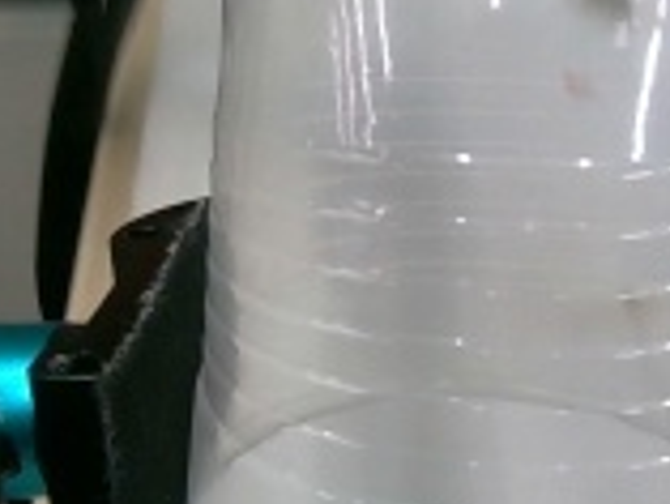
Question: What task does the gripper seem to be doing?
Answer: It seems to be grasping or handling a clear plastic cup-like object.

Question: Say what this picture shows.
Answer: It shows a close-up of a clear, ridged plastic object, probably a cup, with a black gripper finger at its left side.

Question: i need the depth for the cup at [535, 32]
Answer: 3.0 inches, roughly.

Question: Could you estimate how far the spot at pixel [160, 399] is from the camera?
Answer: Maybe 3.2 inches.

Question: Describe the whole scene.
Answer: A clear, ridged plastic object that looks like a cup fills most of the view, with bright reflections along its ridges. A black gripper finger with a rough-looking pad is beside it on the left, next to a shiny teal part. Pale surfaces and a dark curved strip can be seen behind them at the upper left.

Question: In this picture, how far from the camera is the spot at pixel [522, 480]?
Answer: 3.0 inches or so.

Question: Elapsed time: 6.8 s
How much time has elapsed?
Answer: The elapsed time is 6.8 seconds.

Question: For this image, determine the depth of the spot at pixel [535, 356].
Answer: Roughly 3.0 inches.

